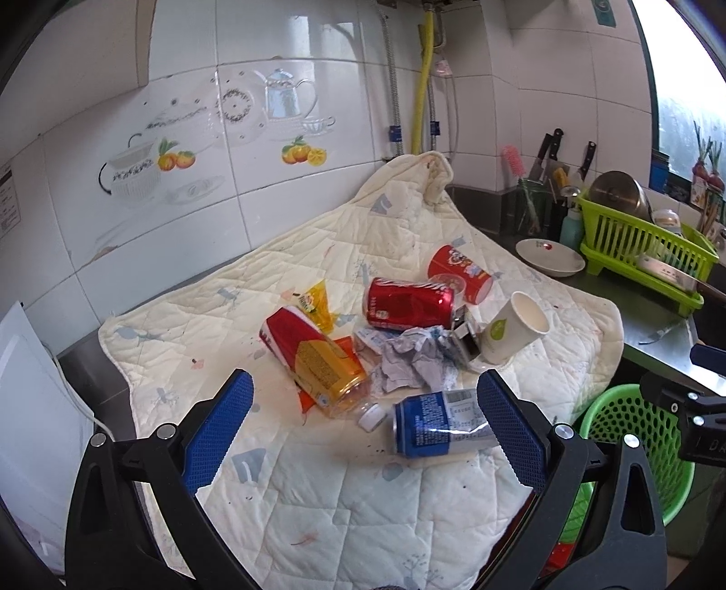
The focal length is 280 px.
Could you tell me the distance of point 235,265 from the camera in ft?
1.418

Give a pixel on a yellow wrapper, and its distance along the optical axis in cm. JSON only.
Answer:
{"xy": [316, 302], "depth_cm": 44.7}

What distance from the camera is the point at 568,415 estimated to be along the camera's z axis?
0.261 metres

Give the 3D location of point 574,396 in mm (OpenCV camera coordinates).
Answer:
(280, 139, 279)

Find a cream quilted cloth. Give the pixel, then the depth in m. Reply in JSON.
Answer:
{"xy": [318, 477], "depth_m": 0.243}

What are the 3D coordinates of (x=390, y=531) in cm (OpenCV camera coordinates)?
(2.3, 22.0, 18.8)

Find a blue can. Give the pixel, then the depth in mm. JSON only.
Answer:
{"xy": [438, 429], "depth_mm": 225}

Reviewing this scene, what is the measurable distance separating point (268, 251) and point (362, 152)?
308 mm

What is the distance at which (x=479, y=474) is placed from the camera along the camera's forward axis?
225mm

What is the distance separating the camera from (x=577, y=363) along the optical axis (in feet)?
1.039

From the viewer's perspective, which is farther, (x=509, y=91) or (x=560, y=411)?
(x=509, y=91)

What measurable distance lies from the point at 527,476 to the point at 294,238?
499 mm

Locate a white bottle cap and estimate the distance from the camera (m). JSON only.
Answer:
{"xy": [371, 414], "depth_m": 0.281}

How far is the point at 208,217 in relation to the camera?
408 millimetres

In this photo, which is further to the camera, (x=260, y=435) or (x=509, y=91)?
(x=509, y=91)

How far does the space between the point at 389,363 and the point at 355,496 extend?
16.2 centimetres

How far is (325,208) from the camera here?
1.842ft

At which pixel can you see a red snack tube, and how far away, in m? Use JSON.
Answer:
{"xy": [461, 272], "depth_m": 0.453}

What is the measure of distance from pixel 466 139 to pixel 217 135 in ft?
2.208

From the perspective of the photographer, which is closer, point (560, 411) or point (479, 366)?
point (560, 411)

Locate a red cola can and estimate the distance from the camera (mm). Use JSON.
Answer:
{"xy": [406, 303], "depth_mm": 332}

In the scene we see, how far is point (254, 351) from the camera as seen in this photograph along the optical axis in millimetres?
414

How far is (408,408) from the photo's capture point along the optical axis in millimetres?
246
